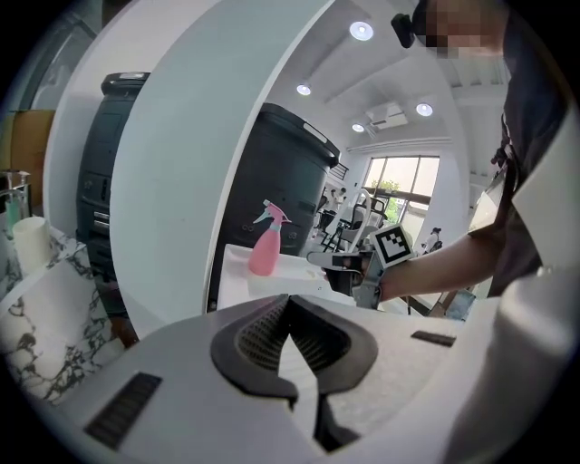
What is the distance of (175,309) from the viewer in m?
0.233

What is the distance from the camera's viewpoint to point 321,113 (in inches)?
176.92

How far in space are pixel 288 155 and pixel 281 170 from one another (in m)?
0.072

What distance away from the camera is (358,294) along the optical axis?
221mm

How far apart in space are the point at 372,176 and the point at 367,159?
2.888ft

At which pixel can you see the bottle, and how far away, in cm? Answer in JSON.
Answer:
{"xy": [265, 244], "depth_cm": 38.0}

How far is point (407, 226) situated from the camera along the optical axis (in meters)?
4.011

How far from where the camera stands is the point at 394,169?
449.9 cm

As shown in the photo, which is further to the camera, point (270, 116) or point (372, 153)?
point (372, 153)

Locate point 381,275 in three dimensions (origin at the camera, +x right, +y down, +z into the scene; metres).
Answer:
(0.154, 0.074, 0.199)

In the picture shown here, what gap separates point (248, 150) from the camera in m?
0.455

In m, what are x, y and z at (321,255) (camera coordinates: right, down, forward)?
(0.061, 0.046, 0.256)

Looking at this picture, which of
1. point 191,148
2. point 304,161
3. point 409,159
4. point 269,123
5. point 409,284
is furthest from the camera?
point 409,159

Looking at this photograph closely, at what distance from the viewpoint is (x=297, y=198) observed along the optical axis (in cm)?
62.1

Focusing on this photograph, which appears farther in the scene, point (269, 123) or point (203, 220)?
point (269, 123)

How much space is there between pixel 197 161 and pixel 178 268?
195 mm

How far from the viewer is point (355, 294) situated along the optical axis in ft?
0.739

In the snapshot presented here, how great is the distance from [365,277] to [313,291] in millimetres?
303
